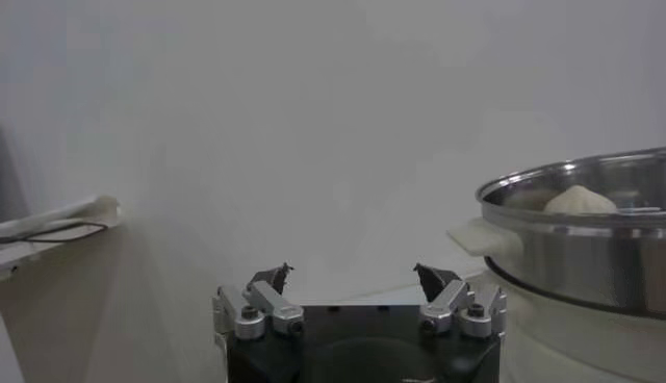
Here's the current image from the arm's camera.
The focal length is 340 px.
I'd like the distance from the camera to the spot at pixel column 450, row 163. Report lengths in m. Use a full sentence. Looking through the camera, the spot at pixel column 450, row 163 is about 0.66 metres away.
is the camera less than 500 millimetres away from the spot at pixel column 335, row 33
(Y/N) N.
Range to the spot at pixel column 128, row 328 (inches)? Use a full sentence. The range from the camera to the spot at pixel column 128, row 328 is 29 inches.
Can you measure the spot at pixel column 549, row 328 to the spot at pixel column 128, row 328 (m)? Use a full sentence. The 3D distance between the spot at pixel column 549, row 328 and the spot at pixel column 128, row 328 comes to 0.79 metres.
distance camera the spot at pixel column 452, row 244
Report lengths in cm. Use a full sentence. The camera is separated from the spot at pixel column 452, row 244 by 69 centimetres.
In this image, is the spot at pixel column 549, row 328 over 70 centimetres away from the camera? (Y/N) N.
